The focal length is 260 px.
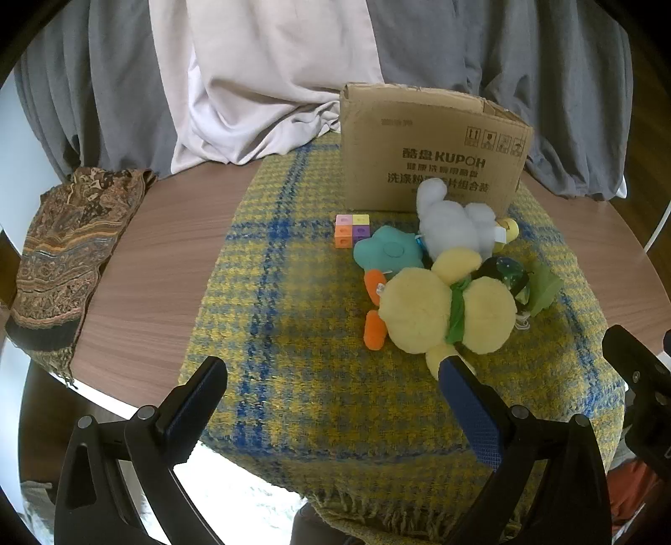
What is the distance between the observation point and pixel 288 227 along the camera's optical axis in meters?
0.329

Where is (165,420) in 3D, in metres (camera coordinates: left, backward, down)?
(0.053, -0.061, 0.043)

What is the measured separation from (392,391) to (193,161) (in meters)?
0.631

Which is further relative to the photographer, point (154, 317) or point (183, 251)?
point (183, 251)

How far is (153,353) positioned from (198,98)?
44.4 centimetres

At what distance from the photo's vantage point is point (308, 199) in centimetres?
36.4

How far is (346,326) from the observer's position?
236 millimetres

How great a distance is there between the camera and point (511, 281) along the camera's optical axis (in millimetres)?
189

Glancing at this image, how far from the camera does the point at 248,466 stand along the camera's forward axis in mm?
204

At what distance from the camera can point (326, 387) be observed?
204mm

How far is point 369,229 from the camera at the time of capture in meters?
0.287

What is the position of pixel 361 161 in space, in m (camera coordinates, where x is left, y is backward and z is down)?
(-0.032, -0.272, -0.142)

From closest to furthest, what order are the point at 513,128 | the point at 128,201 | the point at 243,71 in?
the point at 513,128 → the point at 243,71 → the point at 128,201

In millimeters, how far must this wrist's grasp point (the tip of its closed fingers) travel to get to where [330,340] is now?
100

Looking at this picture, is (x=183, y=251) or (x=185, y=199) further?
(x=185, y=199)

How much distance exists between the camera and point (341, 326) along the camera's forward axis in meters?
0.237

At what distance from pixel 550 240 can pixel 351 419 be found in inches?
14.78

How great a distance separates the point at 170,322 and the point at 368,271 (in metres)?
0.232

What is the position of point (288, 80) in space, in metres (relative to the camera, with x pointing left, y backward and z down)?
(0.092, -0.407, -0.423)

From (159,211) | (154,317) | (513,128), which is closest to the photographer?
(513,128)

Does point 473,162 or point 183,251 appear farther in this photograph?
point 183,251

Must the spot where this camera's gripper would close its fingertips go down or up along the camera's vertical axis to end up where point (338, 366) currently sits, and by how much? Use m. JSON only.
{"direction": "down", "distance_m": 0.035}

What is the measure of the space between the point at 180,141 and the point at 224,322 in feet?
1.767

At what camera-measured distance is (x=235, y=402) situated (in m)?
0.198

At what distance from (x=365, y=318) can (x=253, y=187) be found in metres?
0.304

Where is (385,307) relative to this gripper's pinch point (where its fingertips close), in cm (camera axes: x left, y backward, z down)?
(-3.9, -5.7, -1.8)

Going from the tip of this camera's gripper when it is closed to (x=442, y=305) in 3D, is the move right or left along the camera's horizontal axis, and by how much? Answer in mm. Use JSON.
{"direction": "right", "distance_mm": 83}
